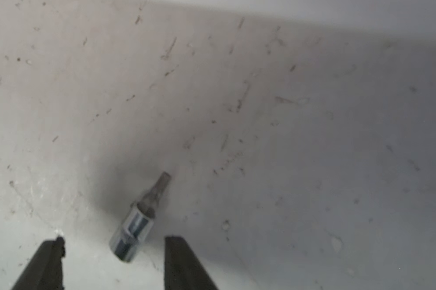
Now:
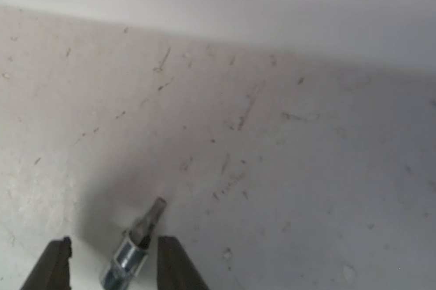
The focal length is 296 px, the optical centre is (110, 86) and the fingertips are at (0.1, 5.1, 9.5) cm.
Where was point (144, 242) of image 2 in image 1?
[150, 211]
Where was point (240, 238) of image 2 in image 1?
[237, 211]
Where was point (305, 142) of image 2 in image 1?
[296, 124]
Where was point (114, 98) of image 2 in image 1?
[125, 82]
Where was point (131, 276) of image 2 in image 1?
[138, 242]
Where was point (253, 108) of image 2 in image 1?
[250, 92]
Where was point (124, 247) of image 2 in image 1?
[132, 217]
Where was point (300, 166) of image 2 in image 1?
[292, 145]
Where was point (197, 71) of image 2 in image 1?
[200, 59]
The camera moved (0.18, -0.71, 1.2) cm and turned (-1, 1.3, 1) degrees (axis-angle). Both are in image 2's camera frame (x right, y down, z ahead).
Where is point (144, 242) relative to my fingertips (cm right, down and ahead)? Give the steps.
Match in image 1: (150, 211)
Lens distortion: small
Without the rotation = (150, 211) rotated by (1, -1.3, -1) degrees = (145, 204)
Parallax in y = 204 - 242 = -38 px
Pixels from centre = 204 - 86 = 118 px
Depth = (focal length * move down - pixels from centre * move ahead) / parallax = (296 * (-0.71) - 118 * 1.2) / (-38) = (-210.16 - 141.6) / (-38) = -351.76 / (-38) = 9.3 cm
Right of the camera: about 1.1 cm
Down from the camera: about 4.6 cm
From the fingertips = (right, down, depth) - fingertips = (1.1, 4.6, 9.3) - (0.1, 5.1, 9.5) = (1.0, -0.5, -0.2) cm
Is that point where the fingertips would close? yes
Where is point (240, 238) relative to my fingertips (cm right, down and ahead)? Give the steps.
Match in image 1: (237, 211)
Lens distortion: small
Without the rotation = (237, 211) rotated by (1, -1.3, -1) degrees = (230, 202)
Parallax in y = 202 - 238 = -36 px
Pixels from centre = 202 - 86 = 116 px
Depth = (focal length * move down - pixels from centre * move ahead) / parallax = (296 * (-0.71) - 116 * 1.2) / (-36) = (-210.16 - 139.2) / (-36) = -349.36 / (-36) = 9.7 cm
Right of the camera: about 4.3 cm
Down from the camera: about 4.7 cm
From the fingertips = (right, down, depth) - fingertips = (4.3, 4.7, 9.7) - (0.1, 5.1, 9.5) = (4.2, -0.4, 0.2) cm
Is that point where the fingertips would close? maybe
